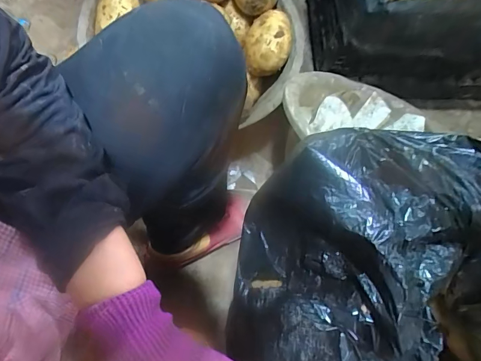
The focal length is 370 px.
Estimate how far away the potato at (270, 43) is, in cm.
63.9
